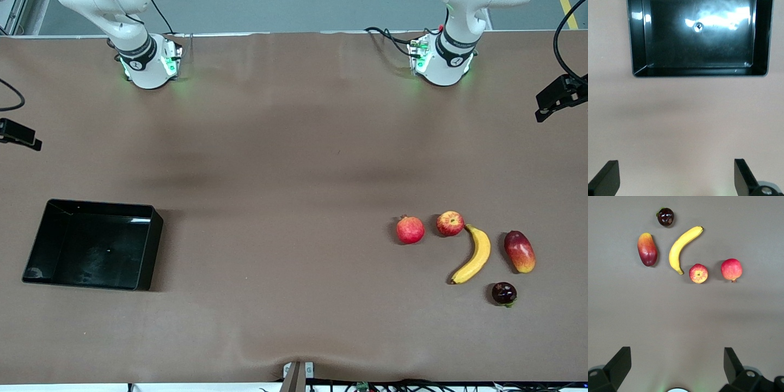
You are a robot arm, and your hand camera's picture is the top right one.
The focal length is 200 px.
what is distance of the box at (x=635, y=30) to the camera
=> 47.6 centimeters
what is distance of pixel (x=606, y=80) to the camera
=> 58.1 centimeters
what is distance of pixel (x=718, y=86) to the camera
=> 56.5 centimeters
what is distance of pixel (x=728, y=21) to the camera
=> 50.6 centimeters
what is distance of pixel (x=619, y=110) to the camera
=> 60.7 centimeters
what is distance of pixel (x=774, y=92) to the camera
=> 55.9 centimeters
